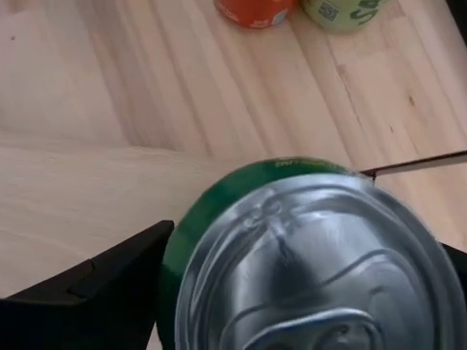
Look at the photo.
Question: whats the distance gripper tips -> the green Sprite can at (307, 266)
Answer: ~4.8 centimetres

